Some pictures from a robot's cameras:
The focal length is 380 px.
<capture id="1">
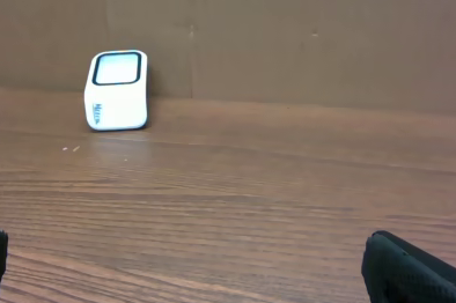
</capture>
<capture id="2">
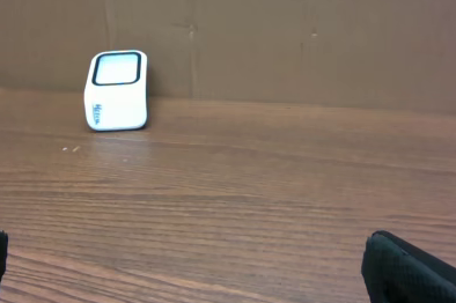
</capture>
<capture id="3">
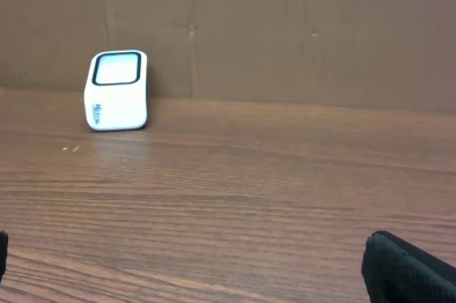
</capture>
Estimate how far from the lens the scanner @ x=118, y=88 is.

0.54 meters, roughly.

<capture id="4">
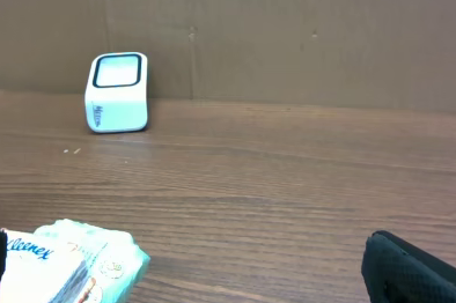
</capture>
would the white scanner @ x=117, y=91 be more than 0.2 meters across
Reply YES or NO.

NO.

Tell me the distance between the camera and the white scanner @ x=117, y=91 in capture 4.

The camera is 0.54 meters from the white scanner @ x=117, y=91 in capture 4.

